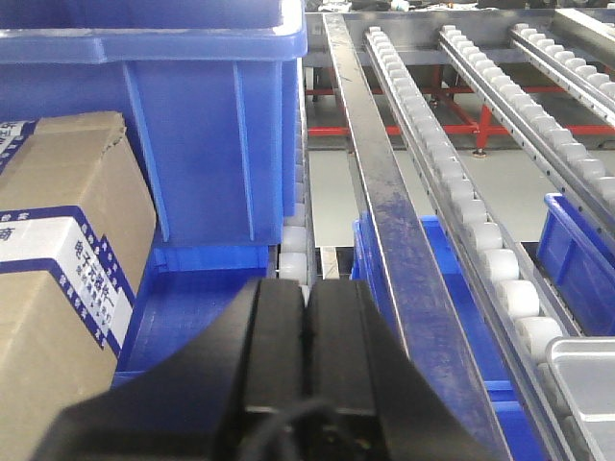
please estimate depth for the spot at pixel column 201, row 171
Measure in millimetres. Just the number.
338
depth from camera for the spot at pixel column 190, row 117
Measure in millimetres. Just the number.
309
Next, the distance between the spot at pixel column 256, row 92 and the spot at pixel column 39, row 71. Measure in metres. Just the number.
0.129
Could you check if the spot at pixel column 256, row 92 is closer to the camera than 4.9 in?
no
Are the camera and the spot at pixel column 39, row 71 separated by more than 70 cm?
no
